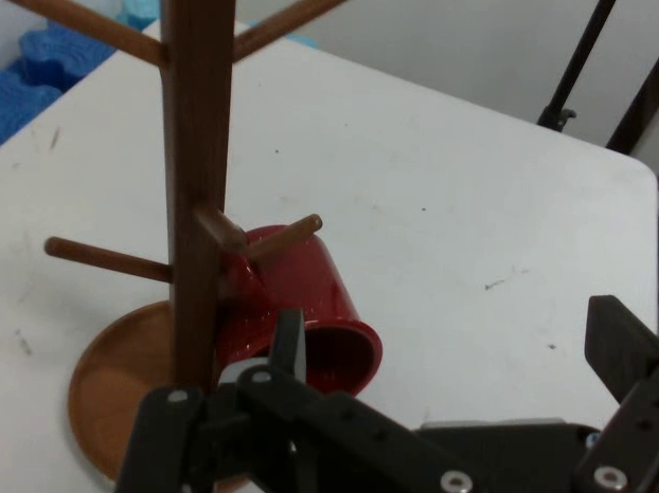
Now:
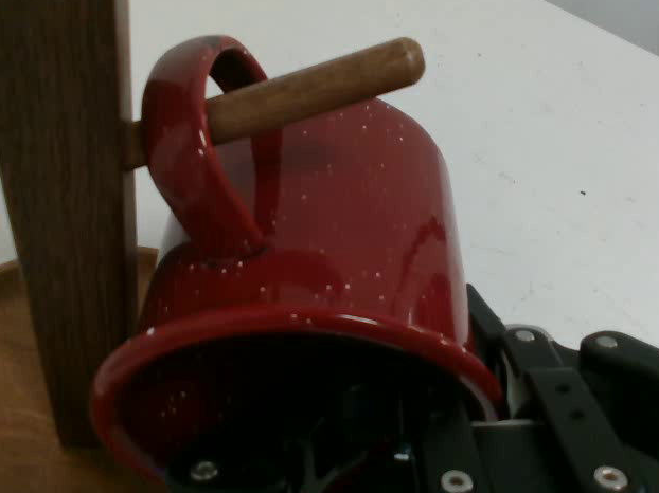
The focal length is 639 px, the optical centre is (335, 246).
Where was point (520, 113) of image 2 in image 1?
[380, 180]
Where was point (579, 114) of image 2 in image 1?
[415, 174]
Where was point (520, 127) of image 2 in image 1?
[381, 190]
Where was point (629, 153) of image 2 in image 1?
[447, 195]
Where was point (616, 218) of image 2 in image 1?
[441, 239]
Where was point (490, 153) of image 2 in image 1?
[366, 211]
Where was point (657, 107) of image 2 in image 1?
[463, 158]
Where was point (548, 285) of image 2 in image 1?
[407, 286]
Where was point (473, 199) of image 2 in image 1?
[360, 243]
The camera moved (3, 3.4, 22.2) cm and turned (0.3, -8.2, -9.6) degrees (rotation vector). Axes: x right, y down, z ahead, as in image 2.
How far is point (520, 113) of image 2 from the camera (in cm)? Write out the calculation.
Match in image 1: (380, 180)
Lens distortion: small
Without the rotation = (380, 180) rotated by (-0.3, 8.2, 9.6) degrees = (483, 198)
Disparity in y = 198 − 113 = 85 px
Pixels from centre = 198 − 246 = -48 px
Depth = (focal length × move down − pixels from centre × move ahead) ÷ disparity = (639 × 3.4 − (-48) × 22.2) ÷ 85 = (2172.6 − (-1065.6)) ÷ 85 = 3238.2 ÷ 85 = 38.1 cm
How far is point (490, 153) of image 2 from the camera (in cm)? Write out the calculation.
Match in image 1: (366, 211)
Lens distortion: small
Without the rotation = (366, 211) rotated by (-0.3, 8.2, 9.6) degrees = (464, 227)
Disparity in y = 227 − 153 = 74 px
Pixels from centre = 227 − 246 = -19 px
Depth = (focal length × move down − pixels from centre × move ahead) ÷ disparity = (639 × 3.4 − (-19) × 22.2) ÷ 74 = (2172.6 − (-421.8)) ÷ 74 = 2594.4 ÷ 74 = 35.1 cm
